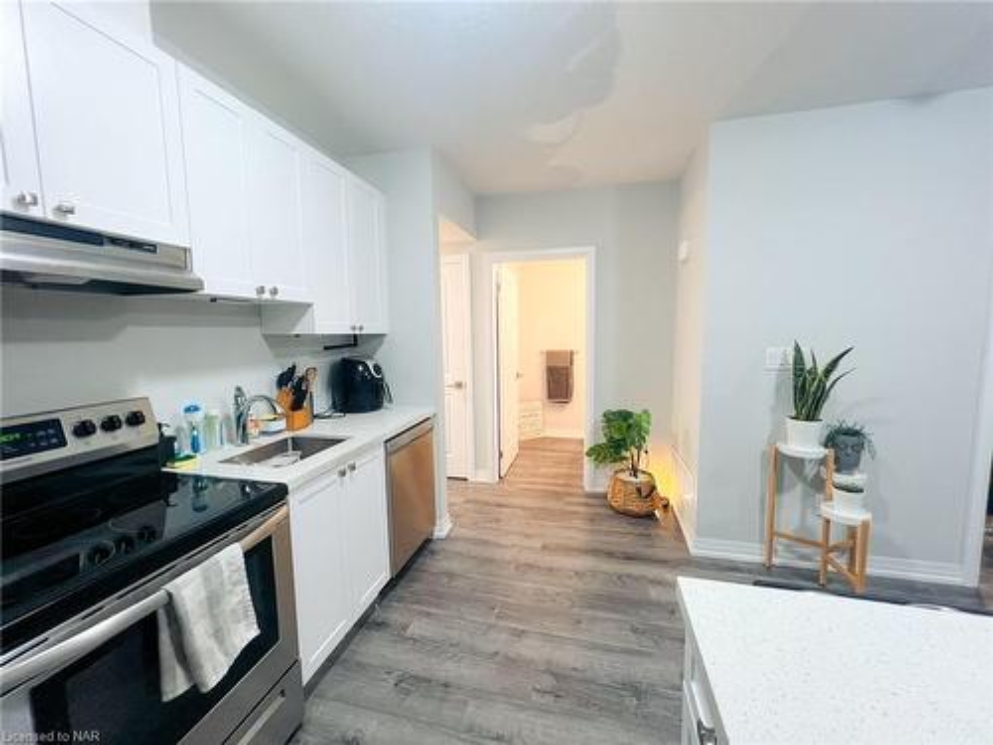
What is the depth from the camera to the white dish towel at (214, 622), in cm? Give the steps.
Edge pixels: (238, 543), (164, 701)
Physical span across the view ~ 42.8 cm
Span in the image = sqrt((238 - 164)**2 + (701 - 543)**2) = 174 px
Focal length ~ 410 px
Distance = focal length * physical span / span in the image = 410 * 42.8 / 174 = 100.9 cm
